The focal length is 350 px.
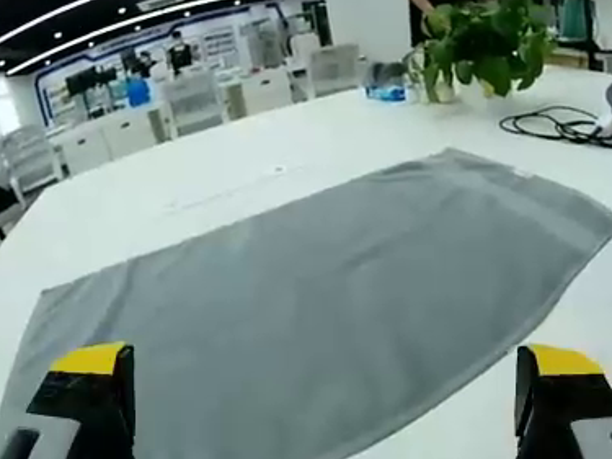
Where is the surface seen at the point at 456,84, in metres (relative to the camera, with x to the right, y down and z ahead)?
(0.435, -0.421, 0.882)

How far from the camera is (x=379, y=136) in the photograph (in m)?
0.691

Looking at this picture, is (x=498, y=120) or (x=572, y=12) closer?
(x=498, y=120)

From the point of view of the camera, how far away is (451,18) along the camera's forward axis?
25.93 inches

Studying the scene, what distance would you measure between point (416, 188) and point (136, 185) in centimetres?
61.0

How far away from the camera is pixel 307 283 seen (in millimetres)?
338

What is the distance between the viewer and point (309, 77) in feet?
9.176

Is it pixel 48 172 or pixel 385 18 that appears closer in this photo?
pixel 48 172

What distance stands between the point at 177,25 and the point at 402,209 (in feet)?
21.431

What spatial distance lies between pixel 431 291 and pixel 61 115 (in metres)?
7.029

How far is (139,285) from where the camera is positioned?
38.4 cm

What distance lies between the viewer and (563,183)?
388 millimetres

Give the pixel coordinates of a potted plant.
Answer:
(488, 46)

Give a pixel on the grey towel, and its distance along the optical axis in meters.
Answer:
[317,301], 0.313 meters

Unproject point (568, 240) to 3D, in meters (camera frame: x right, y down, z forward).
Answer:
(0.277, 0.019, 0.292)

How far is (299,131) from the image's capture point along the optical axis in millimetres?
842

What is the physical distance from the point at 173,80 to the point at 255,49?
1.187 metres

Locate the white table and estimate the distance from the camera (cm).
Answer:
(157,196), 63.1 cm

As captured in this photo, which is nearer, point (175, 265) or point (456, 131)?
point (175, 265)

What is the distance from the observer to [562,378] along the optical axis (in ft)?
0.240
